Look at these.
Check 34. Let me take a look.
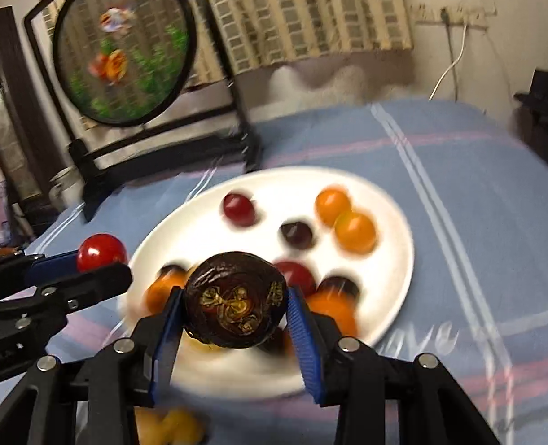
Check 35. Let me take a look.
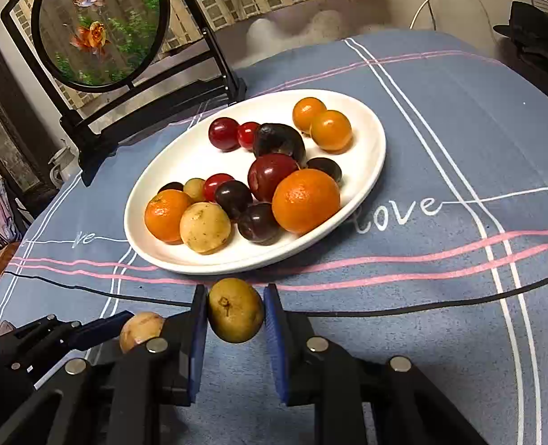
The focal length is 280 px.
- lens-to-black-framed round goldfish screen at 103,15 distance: 29.5 centimeters
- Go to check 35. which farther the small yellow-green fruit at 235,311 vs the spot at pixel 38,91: the spot at pixel 38,91
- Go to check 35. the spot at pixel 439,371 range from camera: 10.7 centimeters
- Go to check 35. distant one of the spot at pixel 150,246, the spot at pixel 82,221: the spot at pixel 82,221
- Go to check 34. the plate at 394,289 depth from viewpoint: 17.4 centimeters
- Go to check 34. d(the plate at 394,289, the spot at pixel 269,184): 19.4 centimeters
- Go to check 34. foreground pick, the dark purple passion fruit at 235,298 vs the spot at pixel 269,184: the dark purple passion fruit at 235,298
